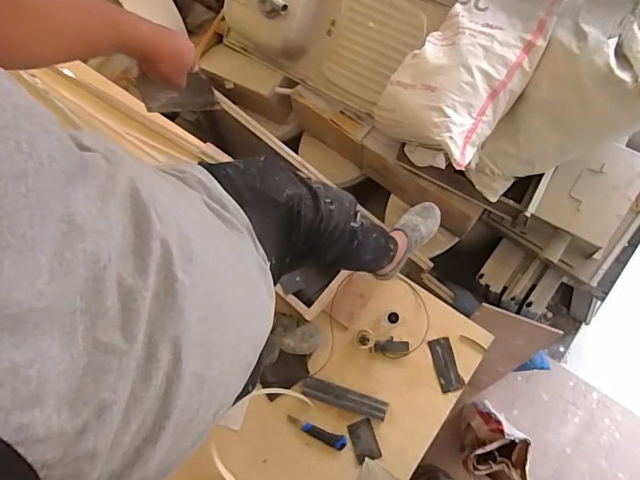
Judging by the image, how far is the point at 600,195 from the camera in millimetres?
1237

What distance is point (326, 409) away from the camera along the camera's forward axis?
1.260 m

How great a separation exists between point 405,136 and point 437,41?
279 millimetres

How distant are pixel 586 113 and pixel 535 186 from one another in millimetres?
258

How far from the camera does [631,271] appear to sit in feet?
7.631

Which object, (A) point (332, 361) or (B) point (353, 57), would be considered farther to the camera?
(B) point (353, 57)

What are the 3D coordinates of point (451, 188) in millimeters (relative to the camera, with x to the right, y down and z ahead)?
(437, -171, 1422)

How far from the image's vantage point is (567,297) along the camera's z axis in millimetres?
1936

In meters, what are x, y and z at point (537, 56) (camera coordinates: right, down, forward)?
(0.591, -0.500, 1.151)

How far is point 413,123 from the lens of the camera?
1.221 meters

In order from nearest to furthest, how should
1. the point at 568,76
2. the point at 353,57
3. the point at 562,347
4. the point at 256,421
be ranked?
the point at 568,76 < the point at 256,421 < the point at 353,57 < the point at 562,347

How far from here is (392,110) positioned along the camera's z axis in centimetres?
130.0

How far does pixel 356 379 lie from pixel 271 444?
0.987 feet

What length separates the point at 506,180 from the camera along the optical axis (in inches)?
51.54

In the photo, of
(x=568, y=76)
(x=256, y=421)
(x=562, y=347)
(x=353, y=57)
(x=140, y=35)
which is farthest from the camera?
(x=562, y=347)

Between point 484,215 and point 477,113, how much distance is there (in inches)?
20.39

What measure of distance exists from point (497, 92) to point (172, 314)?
113.4 centimetres

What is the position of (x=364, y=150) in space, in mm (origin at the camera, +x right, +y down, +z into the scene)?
(167, -330, 1610)

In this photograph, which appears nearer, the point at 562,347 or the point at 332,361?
the point at 332,361

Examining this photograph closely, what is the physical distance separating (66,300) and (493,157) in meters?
1.262

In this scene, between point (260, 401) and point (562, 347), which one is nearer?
point (260, 401)

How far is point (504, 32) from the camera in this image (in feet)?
3.853

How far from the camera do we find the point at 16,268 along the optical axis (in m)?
0.211
